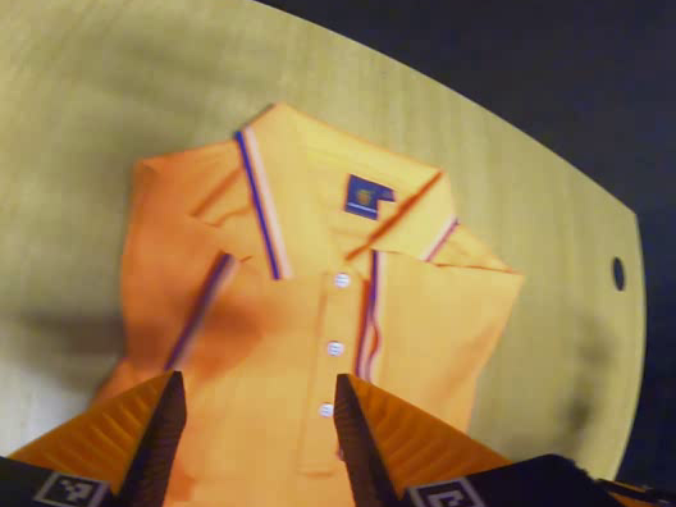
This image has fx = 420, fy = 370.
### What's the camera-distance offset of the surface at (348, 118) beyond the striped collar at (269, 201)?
52 millimetres

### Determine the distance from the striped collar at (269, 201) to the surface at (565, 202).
374 millimetres

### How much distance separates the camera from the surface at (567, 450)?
370 millimetres

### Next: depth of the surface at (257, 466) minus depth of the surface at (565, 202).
-232 millimetres

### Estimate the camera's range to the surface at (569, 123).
385 millimetres

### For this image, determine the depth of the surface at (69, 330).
176 millimetres

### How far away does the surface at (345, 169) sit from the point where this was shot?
279 millimetres

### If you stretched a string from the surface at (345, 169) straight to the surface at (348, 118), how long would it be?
54 millimetres

